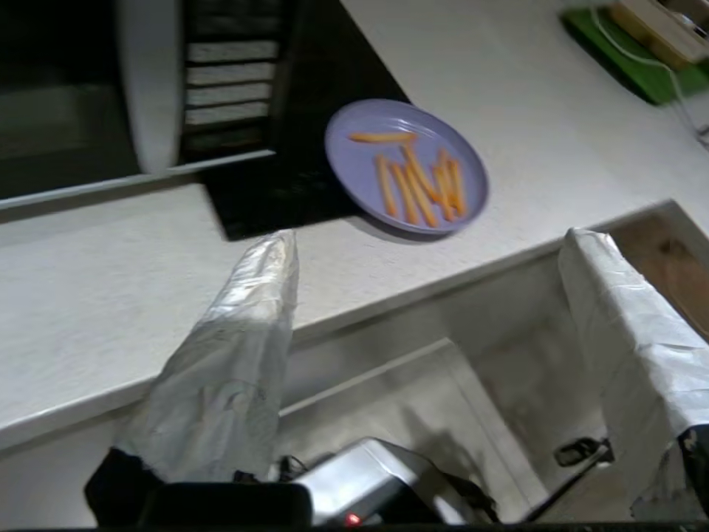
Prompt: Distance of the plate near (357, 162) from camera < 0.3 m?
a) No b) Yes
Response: a

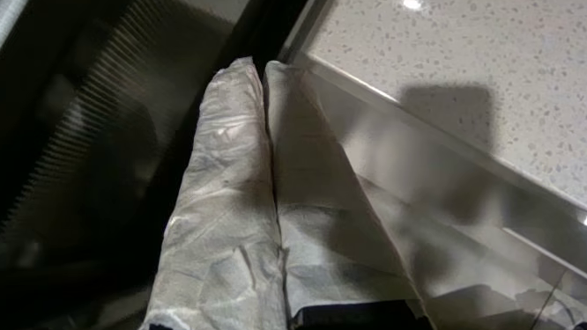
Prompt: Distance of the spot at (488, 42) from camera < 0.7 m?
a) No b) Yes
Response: b

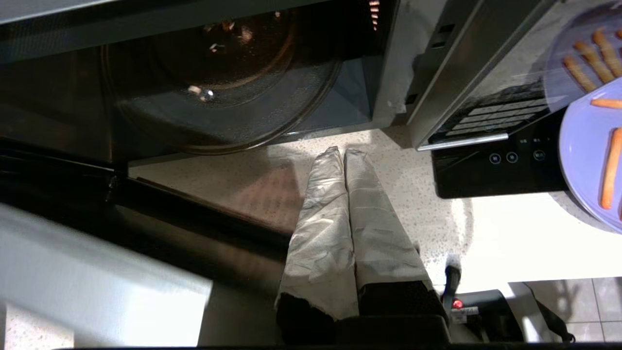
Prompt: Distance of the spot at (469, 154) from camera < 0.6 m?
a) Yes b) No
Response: a

